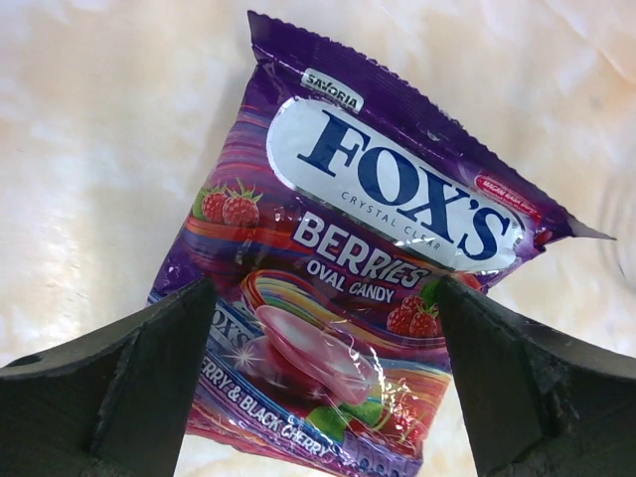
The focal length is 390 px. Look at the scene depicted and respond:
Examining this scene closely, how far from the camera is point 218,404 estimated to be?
0.447ft

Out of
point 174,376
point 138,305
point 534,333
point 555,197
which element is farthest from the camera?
point 555,197

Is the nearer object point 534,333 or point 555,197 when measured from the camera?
point 534,333

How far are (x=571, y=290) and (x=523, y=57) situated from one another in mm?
112

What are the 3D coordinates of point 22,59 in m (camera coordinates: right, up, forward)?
(-0.106, 0.063, 0.135)

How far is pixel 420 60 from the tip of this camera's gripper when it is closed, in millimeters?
102

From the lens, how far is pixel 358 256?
131 millimetres

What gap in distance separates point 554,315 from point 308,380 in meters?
0.128

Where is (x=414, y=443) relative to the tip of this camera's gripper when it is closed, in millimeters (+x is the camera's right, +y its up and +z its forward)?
(35, -61, 2)

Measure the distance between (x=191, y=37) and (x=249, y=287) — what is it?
0.096 metres

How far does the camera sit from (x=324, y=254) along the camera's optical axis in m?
0.131

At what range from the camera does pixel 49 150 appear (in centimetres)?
14.0

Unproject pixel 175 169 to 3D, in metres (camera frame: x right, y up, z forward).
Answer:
(-0.057, 0.027, 0.149)

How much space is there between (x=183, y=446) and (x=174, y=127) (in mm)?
131

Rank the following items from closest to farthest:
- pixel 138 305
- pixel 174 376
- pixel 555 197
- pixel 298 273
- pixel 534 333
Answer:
pixel 534 333
pixel 174 376
pixel 298 273
pixel 138 305
pixel 555 197

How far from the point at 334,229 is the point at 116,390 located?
76 millimetres

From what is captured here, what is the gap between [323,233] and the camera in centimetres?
12.9

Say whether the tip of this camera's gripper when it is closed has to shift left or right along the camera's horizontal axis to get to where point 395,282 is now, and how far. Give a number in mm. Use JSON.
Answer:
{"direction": "right", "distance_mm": 24}

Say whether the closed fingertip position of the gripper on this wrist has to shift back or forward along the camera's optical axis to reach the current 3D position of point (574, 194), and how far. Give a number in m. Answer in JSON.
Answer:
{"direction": "forward", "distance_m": 0.032}

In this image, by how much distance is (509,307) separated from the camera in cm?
18.2

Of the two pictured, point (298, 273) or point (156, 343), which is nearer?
point (156, 343)

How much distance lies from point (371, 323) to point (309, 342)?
0.023 meters

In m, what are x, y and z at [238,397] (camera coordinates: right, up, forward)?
(-0.030, -0.056, 0.137)

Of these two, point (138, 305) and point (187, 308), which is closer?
point (187, 308)

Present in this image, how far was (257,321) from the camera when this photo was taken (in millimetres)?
135

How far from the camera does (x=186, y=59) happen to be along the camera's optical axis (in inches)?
5.70

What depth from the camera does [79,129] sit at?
0.141 m
